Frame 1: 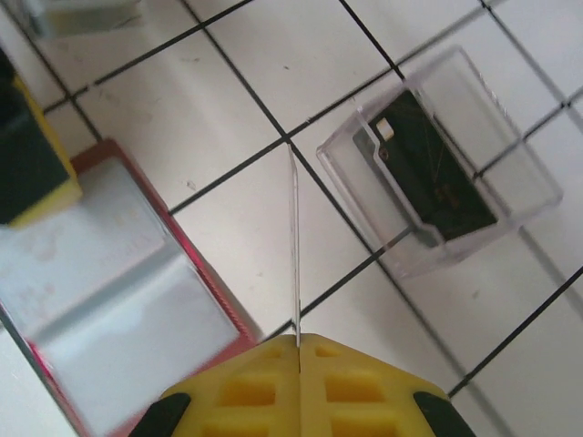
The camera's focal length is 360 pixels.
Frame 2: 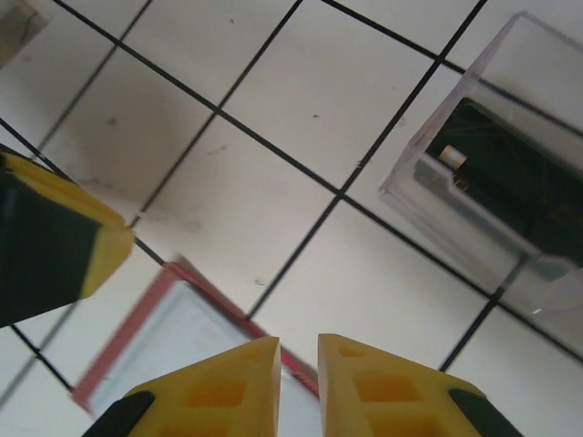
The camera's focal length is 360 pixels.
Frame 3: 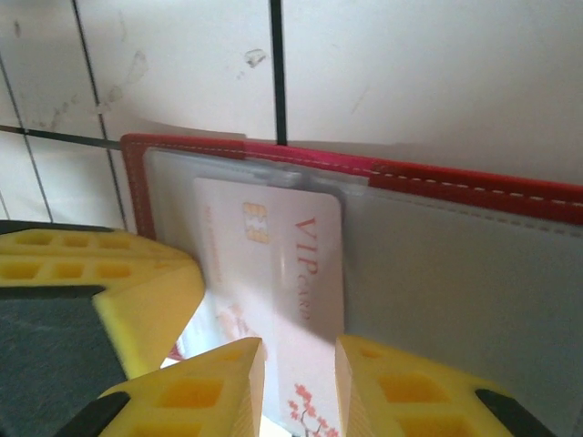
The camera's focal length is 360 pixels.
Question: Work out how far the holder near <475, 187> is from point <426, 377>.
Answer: About 3.8 centimeters

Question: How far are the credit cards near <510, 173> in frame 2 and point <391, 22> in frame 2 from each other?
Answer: About 12.7 centimeters

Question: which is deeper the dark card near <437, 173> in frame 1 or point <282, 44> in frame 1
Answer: Point <282, 44> in frame 1

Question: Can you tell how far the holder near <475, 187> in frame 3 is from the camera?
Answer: About 7.0 centimeters

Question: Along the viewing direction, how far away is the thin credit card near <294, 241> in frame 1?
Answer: About 23.3 centimeters

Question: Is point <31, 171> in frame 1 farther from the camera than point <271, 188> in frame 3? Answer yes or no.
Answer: Yes

